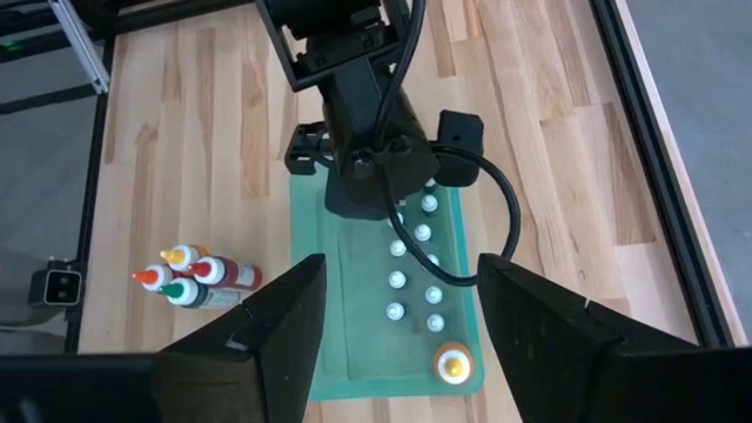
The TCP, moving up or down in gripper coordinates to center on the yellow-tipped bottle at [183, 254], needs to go 128 mm down.
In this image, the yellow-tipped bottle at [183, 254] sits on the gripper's left.
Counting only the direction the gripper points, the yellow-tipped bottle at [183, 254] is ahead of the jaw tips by 260 mm.
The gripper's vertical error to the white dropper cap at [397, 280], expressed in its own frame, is 157 mm down.
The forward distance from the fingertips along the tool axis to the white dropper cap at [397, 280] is 257 mm.
